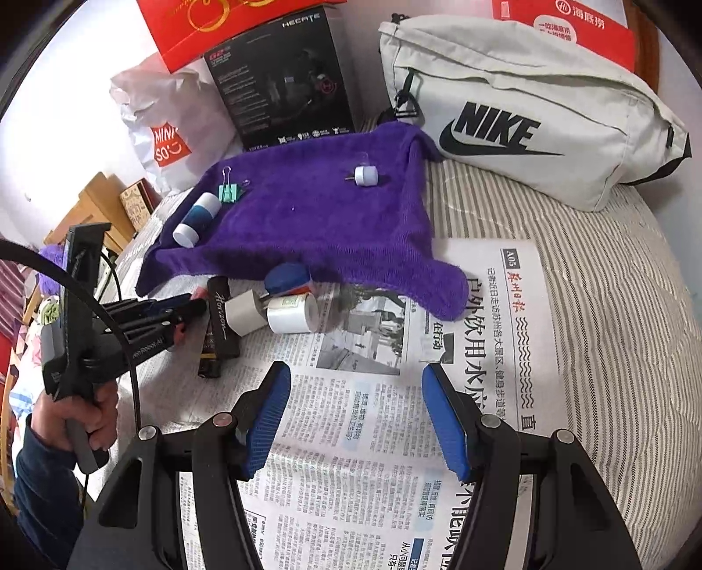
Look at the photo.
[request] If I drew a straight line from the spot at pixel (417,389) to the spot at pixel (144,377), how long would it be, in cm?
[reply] ~27 centimetres
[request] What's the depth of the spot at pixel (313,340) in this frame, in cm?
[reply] ~20 centimetres
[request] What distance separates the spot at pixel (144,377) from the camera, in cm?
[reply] ~21 centimetres
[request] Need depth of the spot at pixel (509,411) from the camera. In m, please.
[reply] ~0.14 metres
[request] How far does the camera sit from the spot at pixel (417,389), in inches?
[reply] ~7 inches
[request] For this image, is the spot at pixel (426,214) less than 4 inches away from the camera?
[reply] no
